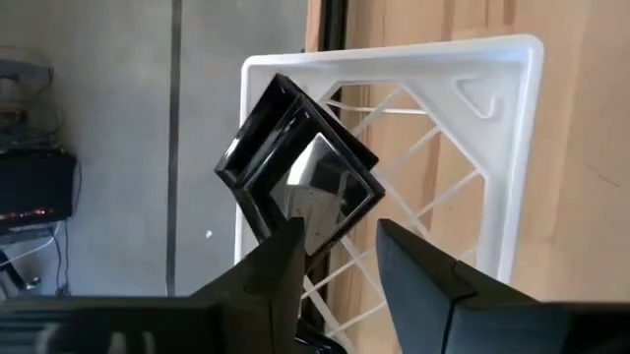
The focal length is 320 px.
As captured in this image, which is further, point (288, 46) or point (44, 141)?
point (44, 141)

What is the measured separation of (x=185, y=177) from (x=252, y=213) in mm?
1583

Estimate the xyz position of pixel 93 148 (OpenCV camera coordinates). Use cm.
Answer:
(-141.4, -19.8, 199.3)

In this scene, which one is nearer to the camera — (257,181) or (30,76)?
(257,181)

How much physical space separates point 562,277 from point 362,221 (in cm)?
15.9

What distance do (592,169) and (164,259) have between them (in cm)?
187.4

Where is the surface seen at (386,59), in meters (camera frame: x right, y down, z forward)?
(0.030, -0.052, 0.137)

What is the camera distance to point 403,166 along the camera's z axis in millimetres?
284

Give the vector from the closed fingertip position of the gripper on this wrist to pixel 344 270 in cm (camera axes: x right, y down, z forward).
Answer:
(1.6, 7.1, 20.8)

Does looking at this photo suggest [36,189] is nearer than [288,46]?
No

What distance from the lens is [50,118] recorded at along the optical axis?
7.281 ft

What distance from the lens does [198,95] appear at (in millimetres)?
1523

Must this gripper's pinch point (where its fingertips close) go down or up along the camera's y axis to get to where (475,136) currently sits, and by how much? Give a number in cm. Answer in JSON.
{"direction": "up", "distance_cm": 3.8}

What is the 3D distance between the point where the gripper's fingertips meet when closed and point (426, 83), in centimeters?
8.0

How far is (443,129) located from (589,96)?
0.512 ft

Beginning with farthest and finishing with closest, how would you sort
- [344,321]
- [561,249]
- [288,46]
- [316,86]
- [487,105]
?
1. [288,46]
2. [344,321]
3. [561,249]
4. [316,86]
5. [487,105]

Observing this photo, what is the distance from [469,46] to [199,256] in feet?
5.474

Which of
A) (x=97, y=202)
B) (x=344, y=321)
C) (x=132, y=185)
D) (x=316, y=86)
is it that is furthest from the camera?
(x=97, y=202)

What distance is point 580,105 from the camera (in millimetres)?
222

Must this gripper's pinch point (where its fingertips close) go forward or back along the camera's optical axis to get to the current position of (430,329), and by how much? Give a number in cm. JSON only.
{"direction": "back", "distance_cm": 4.1}

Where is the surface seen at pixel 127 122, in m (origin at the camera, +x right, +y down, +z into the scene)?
(-1.082, -0.331, 1.806)

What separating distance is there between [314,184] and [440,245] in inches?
7.17

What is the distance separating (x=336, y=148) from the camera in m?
0.129

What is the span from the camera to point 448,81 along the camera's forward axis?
0.139 metres

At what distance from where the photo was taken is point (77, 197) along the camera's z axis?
6.978ft

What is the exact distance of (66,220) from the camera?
2.223 metres

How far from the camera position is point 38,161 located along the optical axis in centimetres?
199.7
